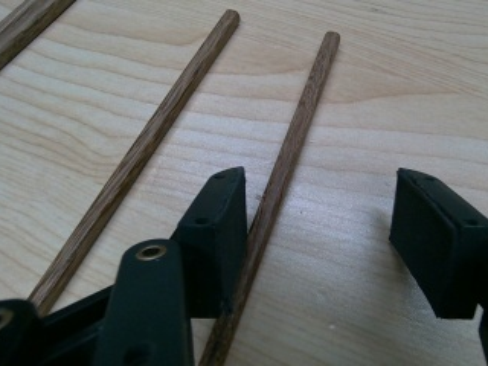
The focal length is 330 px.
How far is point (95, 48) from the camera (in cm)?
15.0
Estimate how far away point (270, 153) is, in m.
0.12
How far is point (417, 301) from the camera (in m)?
0.10
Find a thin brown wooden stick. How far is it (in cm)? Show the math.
Location: (23, 25)
Endpoints: (0, 23), (22, 48)
Span in pixels = √((22 − 0)² + (48 − 23)²) = 33 px
Physical span ≈ 1.5 cm
Distance from the camera = focal length × physical span / span in pixels = 330 × 1.5 / 33 = 15.0 cm
